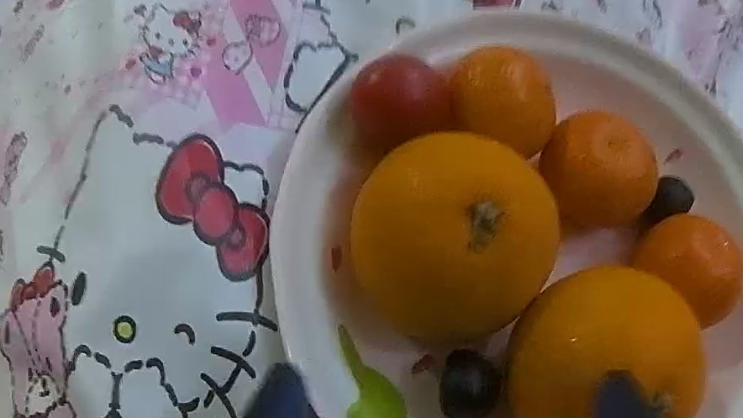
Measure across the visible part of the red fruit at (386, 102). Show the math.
Physical size ≈ 3.2 cm
Opposite edges: (351, 115), (446, 82)
Size in the image = √((446 - 351)² + (115 - 82)²) = 101 px
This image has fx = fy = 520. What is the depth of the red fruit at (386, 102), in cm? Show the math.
Depth = focal length × physical size / size in the image = 520 × 3.2 / 101 = 16.5 cm
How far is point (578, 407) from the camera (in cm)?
13.1
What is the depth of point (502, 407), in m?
0.163
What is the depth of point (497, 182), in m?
0.135
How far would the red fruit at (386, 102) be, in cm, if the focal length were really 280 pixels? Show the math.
Depth = focal length × physical size / size in the image = 280 × 3.2 / 101 = 8.9 cm
